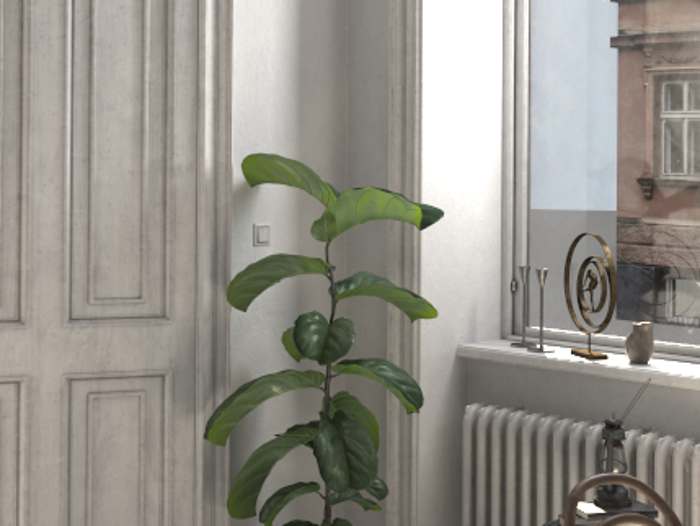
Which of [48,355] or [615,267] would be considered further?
[615,267]

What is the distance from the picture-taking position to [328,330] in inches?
185

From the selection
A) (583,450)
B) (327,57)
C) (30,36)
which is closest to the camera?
(30,36)

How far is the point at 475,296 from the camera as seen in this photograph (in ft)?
17.7

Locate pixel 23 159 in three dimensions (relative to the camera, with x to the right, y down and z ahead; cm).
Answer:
(-106, -34, 465)

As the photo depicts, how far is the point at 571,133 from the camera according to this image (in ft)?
17.4

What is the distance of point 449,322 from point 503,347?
0.21 metres

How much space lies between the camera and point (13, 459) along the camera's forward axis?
4715mm

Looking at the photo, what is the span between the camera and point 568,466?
16.3 feet

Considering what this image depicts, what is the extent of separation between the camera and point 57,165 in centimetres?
468

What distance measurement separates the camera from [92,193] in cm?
474

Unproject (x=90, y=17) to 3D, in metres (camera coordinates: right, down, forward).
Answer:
(-0.86, -0.81, 4.71)

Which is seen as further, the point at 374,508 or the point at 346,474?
the point at 374,508

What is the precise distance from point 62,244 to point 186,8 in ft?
2.93

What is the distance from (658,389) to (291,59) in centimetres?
168

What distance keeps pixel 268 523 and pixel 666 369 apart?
4.54ft

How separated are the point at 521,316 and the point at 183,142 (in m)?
1.48

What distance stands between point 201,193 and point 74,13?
2.42 ft

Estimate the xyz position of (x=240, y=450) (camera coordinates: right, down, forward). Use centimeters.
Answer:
(-38, 65, 508)

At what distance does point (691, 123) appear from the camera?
4980 mm

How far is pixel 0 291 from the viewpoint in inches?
183

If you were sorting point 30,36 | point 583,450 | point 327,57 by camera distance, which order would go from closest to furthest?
1. point 30,36
2. point 583,450
3. point 327,57

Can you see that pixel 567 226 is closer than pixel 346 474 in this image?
No
